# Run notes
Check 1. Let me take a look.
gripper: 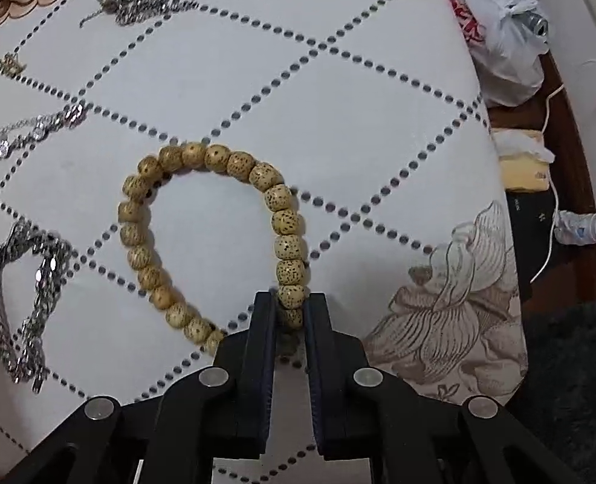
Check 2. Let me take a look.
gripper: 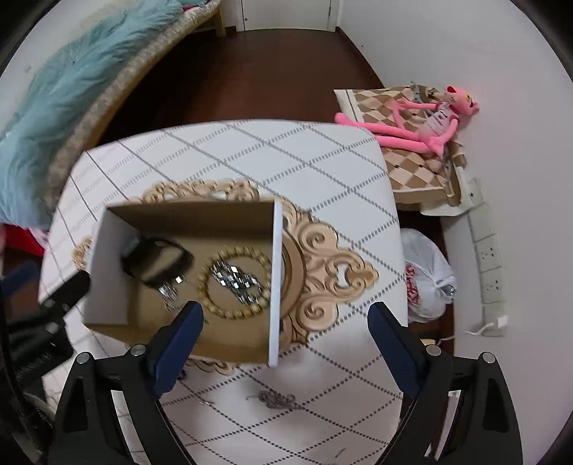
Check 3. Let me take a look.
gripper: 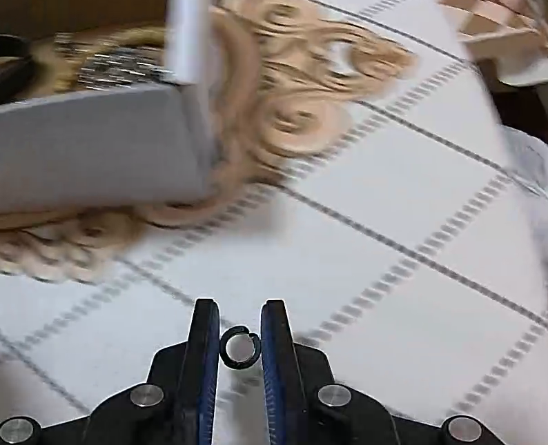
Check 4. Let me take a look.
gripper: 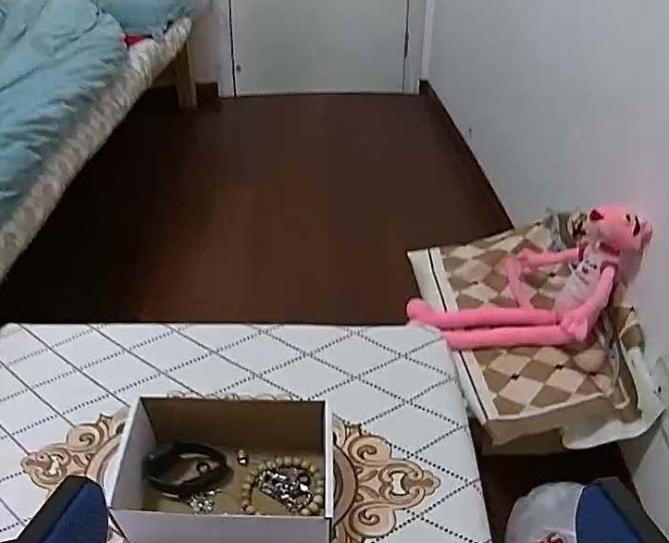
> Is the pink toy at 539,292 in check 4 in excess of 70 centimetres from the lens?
yes
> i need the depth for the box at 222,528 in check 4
The camera sees the box at 222,528 in check 4 at a depth of 40.8 centimetres.
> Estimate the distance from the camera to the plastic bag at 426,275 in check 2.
The plastic bag at 426,275 in check 2 is at a depth of 48.5 centimetres.
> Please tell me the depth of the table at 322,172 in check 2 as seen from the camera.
The range from the camera to the table at 322,172 in check 2 is 25.5 centimetres.
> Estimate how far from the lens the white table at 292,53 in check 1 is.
The range from the camera to the white table at 292,53 in check 1 is 13.0 centimetres.
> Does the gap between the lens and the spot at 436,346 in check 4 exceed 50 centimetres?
yes
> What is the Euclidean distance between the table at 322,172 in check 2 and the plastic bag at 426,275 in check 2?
The direct distance between the table at 322,172 in check 2 and the plastic bag at 426,275 in check 2 works out to 43.2 centimetres.
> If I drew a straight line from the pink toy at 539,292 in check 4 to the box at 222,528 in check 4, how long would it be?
The direct distance between the pink toy at 539,292 in check 4 and the box at 222,528 in check 4 works out to 83.5 centimetres.
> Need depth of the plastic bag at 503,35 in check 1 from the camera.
The camera sees the plastic bag at 503,35 in check 1 at a depth of 40.4 centimetres.
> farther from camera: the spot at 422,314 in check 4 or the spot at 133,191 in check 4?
Measured from the camera, the farther of the spot at 422,314 in check 4 and the spot at 133,191 in check 4 is the spot at 133,191 in check 4.
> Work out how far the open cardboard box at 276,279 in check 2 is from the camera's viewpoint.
The open cardboard box at 276,279 in check 2 has a depth from the camera of 14.5 centimetres.
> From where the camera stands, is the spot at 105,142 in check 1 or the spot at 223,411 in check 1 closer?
Between the spot at 105,142 in check 1 and the spot at 223,411 in check 1, the lens is nearest to the spot at 223,411 in check 1.
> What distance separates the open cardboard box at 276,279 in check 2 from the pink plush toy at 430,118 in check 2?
The pink plush toy at 430,118 in check 2 lies at a distance from the open cardboard box at 276,279 in check 2 of about 68.3 centimetres.
